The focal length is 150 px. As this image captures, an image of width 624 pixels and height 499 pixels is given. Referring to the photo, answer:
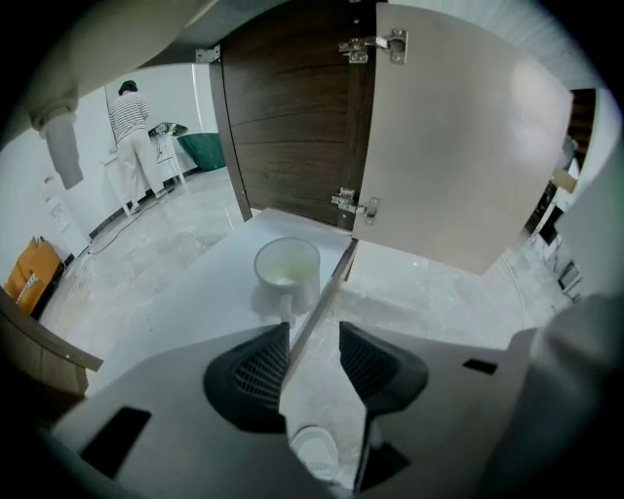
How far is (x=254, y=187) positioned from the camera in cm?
43.4

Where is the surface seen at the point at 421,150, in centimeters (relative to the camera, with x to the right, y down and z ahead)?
(17.3, -16.2, 17.4)

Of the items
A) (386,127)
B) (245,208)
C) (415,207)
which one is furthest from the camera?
(245,208)

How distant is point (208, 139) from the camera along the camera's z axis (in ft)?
5.166

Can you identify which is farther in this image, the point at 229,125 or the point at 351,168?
the point at 229,125

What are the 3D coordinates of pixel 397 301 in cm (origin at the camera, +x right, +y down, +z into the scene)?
(29.1, 17.0, 45.2)

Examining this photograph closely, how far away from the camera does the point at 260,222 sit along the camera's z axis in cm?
39.9

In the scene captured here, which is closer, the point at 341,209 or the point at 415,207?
the point at 415,207

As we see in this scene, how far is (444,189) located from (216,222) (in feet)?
3.476

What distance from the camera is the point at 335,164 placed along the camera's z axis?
27.7cm

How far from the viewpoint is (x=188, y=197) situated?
1.202 metres

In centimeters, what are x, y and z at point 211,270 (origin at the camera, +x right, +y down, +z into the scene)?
(-21.8, 3.9, 27.7)

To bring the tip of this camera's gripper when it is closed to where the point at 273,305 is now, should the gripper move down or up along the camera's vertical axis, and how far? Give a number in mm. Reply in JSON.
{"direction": "down", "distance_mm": 34}

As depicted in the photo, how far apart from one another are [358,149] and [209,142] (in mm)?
2582

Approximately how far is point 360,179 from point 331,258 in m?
0.176

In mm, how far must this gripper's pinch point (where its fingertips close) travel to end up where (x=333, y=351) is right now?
335

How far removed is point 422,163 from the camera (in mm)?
185

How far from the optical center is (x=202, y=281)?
0.842 ft

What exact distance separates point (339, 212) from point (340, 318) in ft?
1.018

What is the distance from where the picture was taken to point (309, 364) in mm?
334

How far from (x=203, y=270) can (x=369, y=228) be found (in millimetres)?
377

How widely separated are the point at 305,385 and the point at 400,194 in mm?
484

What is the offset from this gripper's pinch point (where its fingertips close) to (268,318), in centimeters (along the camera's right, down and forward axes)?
(-7.7, 5.0, 10.4)

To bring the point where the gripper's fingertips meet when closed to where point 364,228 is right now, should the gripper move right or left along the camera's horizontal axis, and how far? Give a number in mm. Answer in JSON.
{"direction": "right", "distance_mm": 108}

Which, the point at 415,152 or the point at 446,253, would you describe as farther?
the point at 446,253

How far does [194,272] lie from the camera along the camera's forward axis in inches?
10.62

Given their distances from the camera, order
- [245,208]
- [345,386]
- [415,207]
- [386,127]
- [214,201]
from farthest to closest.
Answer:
[214,201], [245,208], [345,386], [415,207], [386,127]
